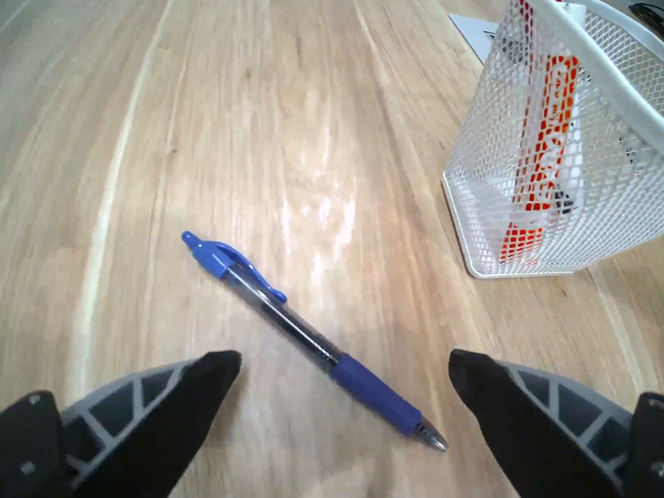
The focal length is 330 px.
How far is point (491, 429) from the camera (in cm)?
8.6
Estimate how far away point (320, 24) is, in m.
0.25
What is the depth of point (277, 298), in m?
0.14
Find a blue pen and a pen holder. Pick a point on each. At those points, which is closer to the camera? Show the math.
Blue pen: pixel (213, 255), depth ≈ 13.7 cm
Pen holder: pixel (591, 146), depth ≈ 8.8 cm
Compare the depths: 8.8 < 13.7
Closer to the camera: pen holder
